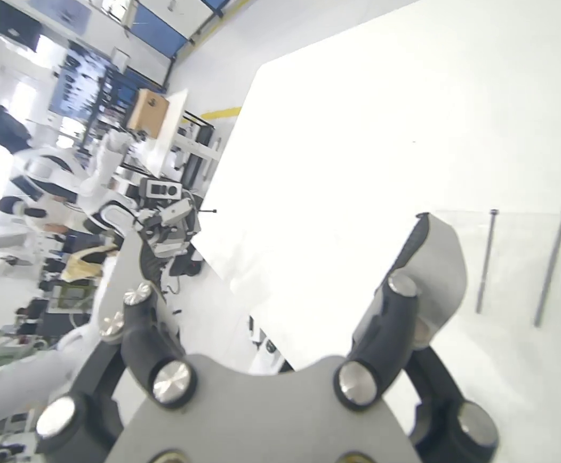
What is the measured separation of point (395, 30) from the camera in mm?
374

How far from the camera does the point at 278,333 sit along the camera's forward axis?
1.353 ft

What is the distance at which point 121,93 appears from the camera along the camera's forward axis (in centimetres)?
354.0

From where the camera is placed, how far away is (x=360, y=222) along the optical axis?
1.149ft

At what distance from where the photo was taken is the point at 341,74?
17.36 inches

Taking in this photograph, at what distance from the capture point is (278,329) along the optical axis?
414mm

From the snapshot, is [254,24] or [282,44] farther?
[254,24]

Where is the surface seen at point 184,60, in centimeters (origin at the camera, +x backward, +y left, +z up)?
(-378.2, 158.2, 287.4)

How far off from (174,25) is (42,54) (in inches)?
95.24

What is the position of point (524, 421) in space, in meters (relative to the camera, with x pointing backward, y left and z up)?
(-0.209, -0.198, -0.153)

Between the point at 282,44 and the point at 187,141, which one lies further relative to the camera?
the point at 282,44

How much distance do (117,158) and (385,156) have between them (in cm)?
146.1

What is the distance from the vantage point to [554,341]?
20.6 centimetres

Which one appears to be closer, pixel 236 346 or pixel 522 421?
pixel 522 421

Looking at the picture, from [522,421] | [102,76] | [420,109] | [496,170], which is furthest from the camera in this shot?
[102,76]

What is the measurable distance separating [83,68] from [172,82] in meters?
1.296

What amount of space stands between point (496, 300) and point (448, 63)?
11.41 inches

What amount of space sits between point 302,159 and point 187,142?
4.260 feet

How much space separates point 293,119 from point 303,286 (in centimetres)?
35.5

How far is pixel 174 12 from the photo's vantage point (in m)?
3.162

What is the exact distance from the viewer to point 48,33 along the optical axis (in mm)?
3514

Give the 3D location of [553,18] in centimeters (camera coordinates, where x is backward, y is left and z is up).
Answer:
(-23.5, -27.6, 21.6)

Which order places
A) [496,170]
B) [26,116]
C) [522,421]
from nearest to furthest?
[522,421] < [496,170] < [26,116]
